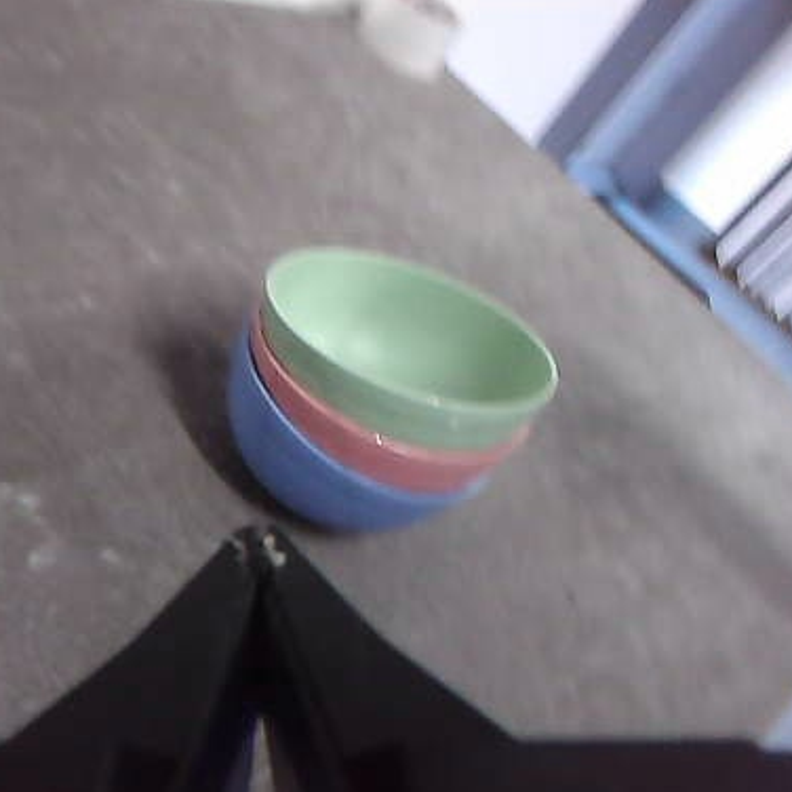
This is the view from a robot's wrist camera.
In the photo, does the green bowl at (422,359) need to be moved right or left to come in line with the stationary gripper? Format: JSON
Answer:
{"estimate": "left"}
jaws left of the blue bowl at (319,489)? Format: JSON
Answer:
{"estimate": true}
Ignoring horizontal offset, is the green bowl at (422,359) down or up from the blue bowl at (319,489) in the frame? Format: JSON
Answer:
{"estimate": "up"}
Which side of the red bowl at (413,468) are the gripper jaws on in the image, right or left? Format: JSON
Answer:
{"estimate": "left"}
